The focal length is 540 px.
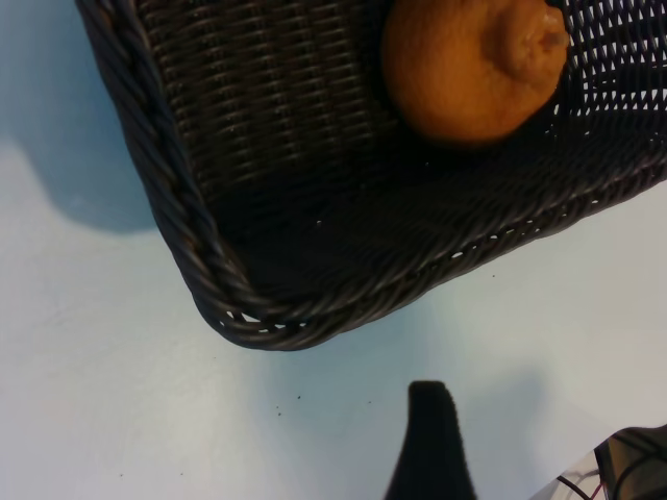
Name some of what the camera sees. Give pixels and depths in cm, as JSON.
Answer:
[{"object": "orange", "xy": [468, 68], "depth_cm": 21.3}]

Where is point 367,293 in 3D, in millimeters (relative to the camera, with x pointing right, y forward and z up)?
(9, 174, -18)

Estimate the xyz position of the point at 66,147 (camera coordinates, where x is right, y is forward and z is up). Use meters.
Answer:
(-0.101, 0.201, 0.033)

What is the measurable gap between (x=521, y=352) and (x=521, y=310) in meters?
0.024

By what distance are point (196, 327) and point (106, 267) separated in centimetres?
4.3

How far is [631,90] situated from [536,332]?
138 mm

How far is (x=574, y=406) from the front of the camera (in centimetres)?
33.4

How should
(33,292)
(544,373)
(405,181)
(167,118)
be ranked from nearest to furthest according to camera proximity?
(167,118), (33,292), (405,181), (544,373)

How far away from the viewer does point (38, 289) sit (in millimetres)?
199

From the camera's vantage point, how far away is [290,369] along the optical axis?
0.241 meters

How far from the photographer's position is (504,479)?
0.309 m

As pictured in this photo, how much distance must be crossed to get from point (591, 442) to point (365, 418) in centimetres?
17.5

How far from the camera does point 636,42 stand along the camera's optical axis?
0.261 metres

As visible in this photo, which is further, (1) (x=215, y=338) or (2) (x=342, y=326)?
(1) (x=215, y=338)

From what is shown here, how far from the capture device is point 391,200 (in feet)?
0.769

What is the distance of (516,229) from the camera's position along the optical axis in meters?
0.199

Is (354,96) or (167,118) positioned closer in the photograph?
(167,118)

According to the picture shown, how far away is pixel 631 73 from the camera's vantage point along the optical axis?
0.263 metres
